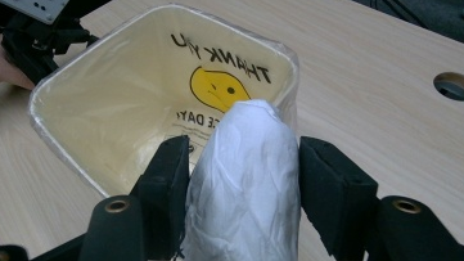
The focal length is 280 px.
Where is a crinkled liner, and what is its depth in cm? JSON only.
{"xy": [115, 67], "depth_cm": 25.6}
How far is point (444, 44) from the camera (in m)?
0.395
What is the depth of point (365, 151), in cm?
31.8
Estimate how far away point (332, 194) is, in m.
0.076
